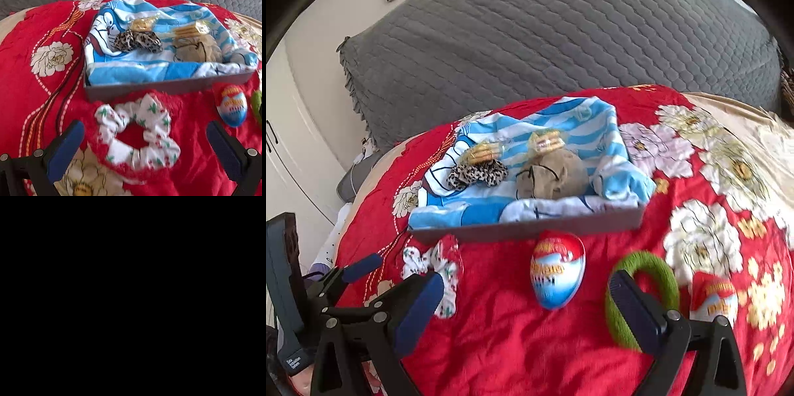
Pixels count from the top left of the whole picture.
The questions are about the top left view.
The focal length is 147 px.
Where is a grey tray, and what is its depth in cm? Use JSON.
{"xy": [168, 86], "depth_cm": 19.8}
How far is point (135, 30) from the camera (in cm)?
24.3
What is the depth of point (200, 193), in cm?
12.3
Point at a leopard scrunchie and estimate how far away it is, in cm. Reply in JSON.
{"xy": [138, 41], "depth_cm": 22.3}
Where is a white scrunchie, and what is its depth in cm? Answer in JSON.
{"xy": [138, 135], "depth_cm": 16.4}
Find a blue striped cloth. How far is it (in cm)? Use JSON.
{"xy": [149, 70], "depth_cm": 18.3}
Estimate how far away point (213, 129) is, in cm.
9.8
